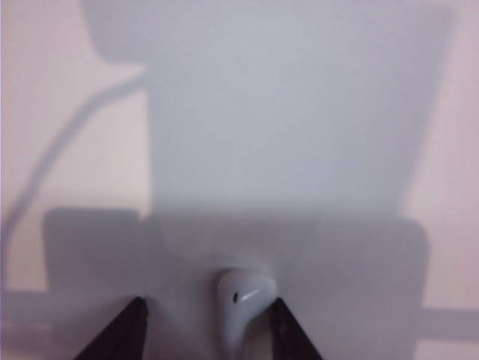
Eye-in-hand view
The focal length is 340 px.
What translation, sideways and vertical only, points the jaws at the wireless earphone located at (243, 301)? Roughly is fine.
right: 0.01 meters, up: 0.00 meters
